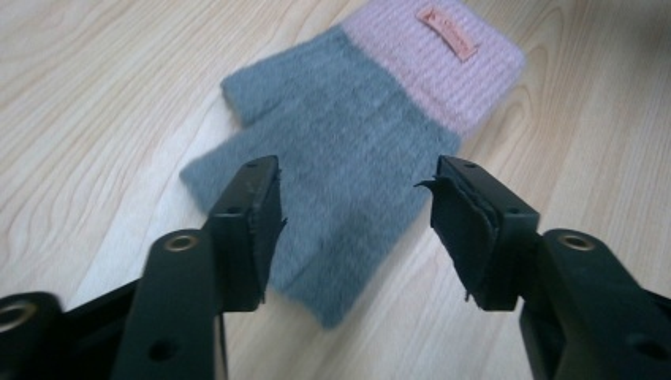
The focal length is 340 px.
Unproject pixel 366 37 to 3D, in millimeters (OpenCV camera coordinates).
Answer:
(14, -71, 159)

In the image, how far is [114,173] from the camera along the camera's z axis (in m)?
0.158

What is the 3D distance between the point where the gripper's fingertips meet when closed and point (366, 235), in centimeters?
4.5

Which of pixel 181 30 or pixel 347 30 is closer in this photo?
pixel 347 30

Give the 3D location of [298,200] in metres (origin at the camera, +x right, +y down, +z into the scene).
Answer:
(-0.015, 0.004, 0.142)

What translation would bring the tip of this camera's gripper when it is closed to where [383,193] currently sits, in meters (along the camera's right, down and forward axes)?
(0.016, 0.006, 0.039)

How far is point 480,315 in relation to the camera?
15.1cm

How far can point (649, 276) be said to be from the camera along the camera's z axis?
0.165m

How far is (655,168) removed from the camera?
0.616 ft

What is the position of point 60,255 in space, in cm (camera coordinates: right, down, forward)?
(-11.5, 2.7, 14.3)

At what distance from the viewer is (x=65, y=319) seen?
2.45 inches

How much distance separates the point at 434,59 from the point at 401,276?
0.321 feet

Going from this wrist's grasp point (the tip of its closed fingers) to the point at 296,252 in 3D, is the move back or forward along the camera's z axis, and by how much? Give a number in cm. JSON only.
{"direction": "forward", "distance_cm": 3.1}

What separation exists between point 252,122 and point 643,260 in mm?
200

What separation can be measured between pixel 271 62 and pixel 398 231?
9.8cm

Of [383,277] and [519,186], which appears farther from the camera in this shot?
[519,186]

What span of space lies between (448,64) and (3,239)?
0.204 metres

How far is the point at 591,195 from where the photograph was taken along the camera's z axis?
17.8 cm

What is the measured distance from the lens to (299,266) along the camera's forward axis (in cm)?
13.9

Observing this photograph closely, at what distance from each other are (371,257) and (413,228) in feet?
0.095

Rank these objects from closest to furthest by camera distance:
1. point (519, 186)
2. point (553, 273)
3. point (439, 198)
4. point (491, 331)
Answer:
point (553, 273) → point (439, 198) → point (491, 331) → point (519, 186)

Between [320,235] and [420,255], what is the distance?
0.050 metres

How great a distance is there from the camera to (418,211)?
0.489 feet

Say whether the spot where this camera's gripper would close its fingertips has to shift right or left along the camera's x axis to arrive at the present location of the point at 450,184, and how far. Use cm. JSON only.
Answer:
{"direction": "right", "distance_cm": 2.8}

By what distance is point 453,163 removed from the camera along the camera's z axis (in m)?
0.101

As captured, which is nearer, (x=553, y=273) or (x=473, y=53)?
(x=553, y=273)

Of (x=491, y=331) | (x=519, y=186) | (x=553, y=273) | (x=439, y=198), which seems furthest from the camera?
(x=519, y=186)
